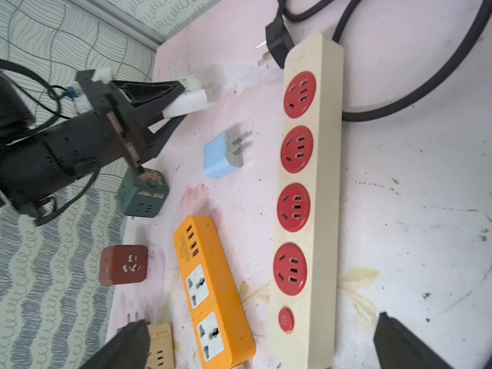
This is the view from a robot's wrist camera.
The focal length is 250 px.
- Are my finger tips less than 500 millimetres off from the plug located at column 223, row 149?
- yes
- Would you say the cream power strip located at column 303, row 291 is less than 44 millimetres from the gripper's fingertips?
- no
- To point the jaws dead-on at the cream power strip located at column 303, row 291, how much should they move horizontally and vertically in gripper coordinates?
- 32 millimetres right / 56 millimetres down
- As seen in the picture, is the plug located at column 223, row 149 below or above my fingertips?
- above
